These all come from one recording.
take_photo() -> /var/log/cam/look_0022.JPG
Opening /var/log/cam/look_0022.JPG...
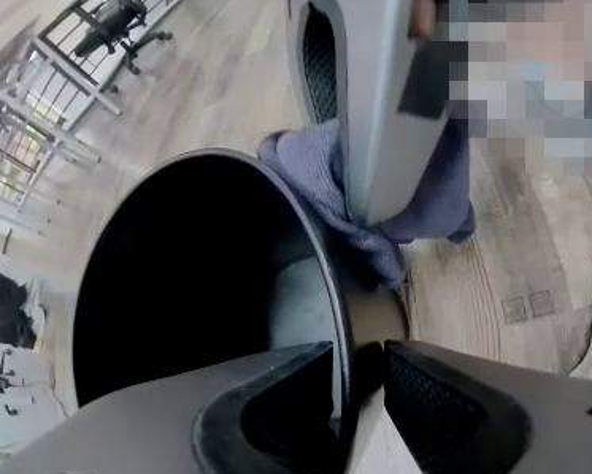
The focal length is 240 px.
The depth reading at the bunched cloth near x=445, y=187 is 3.9 inches.
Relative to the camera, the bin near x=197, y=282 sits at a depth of 8.0 inches.
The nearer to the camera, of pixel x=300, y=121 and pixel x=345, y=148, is pixel x=345, y=148.
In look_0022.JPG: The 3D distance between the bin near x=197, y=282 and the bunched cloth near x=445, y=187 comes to 7.8 inches.
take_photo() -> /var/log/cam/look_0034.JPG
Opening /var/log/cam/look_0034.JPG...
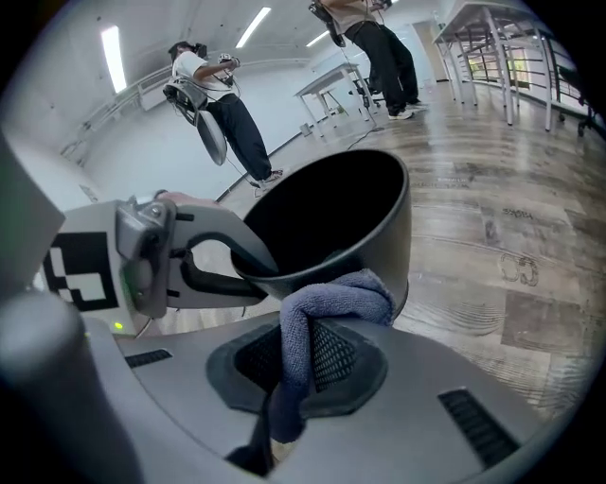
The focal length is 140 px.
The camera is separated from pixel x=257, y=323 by 3.2 inches.
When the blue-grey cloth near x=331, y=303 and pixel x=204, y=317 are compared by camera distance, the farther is pixel x=204, y=317.
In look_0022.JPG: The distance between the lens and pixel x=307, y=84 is 3.9 inches.
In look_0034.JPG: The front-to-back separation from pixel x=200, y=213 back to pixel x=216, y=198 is 113.0 inches.
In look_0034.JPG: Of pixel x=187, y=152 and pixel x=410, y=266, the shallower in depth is pixel x=410, y=266.
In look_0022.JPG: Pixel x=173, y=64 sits 43.3 inches from the camera.
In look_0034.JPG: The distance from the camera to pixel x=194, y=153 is 94.0 inches.
